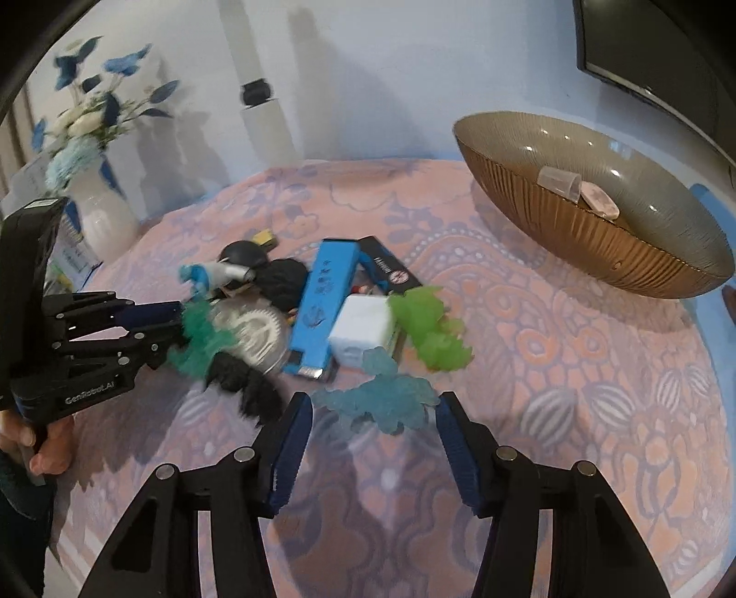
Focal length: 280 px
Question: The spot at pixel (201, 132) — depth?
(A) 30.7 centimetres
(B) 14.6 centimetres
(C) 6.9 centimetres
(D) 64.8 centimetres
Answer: (A) 30.7 centimetres

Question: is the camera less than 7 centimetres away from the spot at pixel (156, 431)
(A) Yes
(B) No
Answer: (B) No

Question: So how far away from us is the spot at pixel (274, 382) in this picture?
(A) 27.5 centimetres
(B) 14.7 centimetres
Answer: (B) 14.7 centimetres

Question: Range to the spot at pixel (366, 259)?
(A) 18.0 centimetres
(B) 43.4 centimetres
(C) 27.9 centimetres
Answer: (A) 18.0 centimetres

